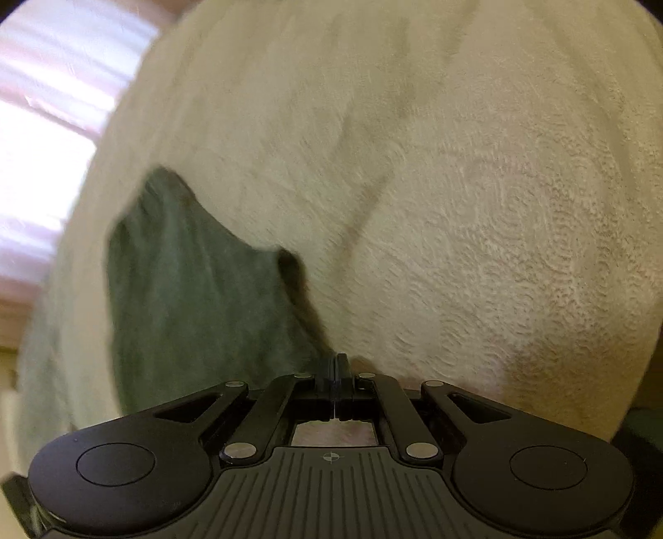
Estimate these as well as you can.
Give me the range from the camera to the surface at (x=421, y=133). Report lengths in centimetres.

It's about 21.2cm away.

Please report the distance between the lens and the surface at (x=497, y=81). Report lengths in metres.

Looks like 0.178m.

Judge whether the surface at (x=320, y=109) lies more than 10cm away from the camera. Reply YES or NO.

YES.

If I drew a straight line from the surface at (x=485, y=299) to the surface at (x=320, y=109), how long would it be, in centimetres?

Somewhere around 24.1cm.

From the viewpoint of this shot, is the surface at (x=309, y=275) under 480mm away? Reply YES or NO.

YES.

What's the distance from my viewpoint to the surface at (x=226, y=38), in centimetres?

47.4cm.

